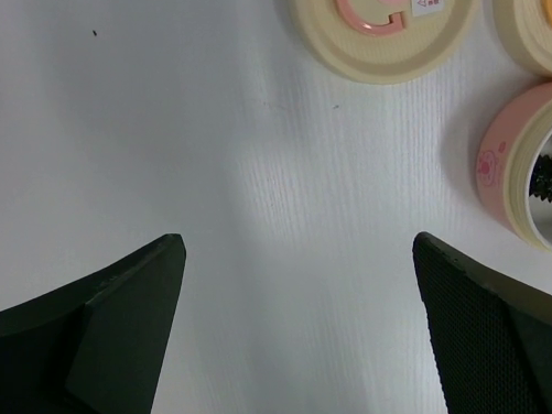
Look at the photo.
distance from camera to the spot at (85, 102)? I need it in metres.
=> 0.259 m
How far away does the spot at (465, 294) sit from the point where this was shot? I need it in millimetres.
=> 102 mm
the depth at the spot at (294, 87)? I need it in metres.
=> 0.271 m
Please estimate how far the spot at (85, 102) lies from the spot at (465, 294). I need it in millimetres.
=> 239 mm
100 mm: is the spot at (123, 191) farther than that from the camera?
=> yes
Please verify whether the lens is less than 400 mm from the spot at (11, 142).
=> yes
